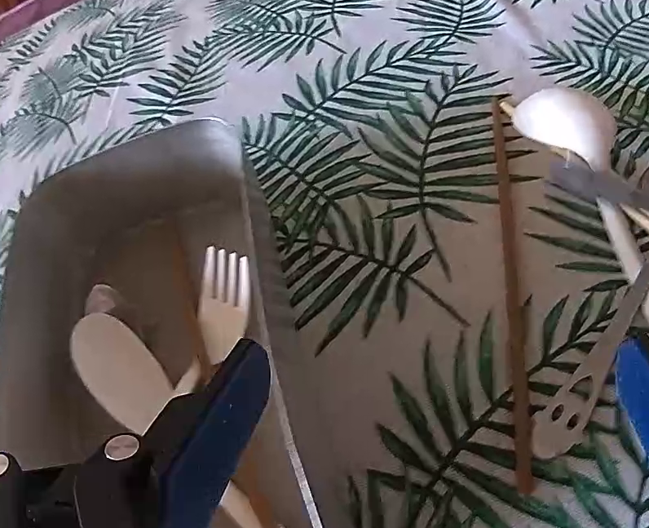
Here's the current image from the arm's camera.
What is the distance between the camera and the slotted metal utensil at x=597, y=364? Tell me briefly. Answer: 0.169m.
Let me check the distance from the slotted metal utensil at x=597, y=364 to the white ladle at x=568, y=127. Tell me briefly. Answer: Looks like 0.113m.
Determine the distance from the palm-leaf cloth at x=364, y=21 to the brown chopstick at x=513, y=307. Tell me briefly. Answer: I'd say 0.248m.
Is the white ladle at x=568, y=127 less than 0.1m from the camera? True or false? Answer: False
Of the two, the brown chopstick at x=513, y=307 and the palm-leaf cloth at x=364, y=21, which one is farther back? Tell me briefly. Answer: That's the palm-leaf cloth.
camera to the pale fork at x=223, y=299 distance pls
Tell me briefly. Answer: 0.212m or so.
